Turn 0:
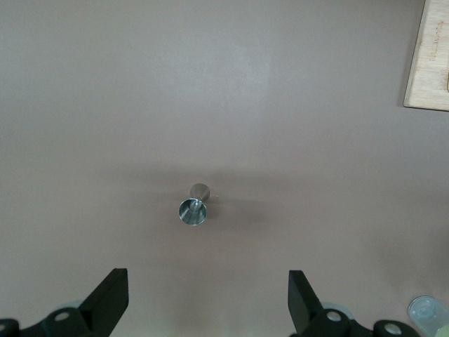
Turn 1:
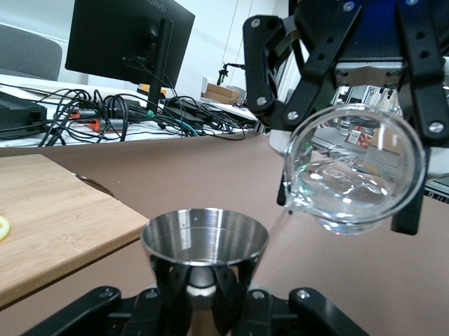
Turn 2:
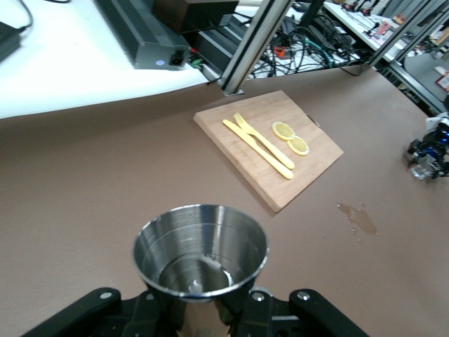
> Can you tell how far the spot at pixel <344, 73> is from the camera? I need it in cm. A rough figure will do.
117
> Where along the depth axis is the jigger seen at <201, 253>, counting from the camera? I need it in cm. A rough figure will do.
12
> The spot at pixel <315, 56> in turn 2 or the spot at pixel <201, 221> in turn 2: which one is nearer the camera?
spot at pixel <201, 221> in turn 2
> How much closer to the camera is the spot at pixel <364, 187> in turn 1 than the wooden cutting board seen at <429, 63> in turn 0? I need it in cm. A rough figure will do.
37
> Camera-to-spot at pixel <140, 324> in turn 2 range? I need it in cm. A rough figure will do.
9
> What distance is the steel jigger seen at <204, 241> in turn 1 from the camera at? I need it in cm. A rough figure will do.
12
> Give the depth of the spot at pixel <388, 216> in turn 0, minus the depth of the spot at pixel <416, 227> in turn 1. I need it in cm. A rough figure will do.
44
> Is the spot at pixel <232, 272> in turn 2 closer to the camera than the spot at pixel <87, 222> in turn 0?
yes
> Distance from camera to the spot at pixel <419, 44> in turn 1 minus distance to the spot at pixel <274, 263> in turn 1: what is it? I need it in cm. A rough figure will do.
-22
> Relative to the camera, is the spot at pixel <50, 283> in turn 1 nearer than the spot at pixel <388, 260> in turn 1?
yes
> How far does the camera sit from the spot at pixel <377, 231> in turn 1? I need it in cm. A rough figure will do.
56
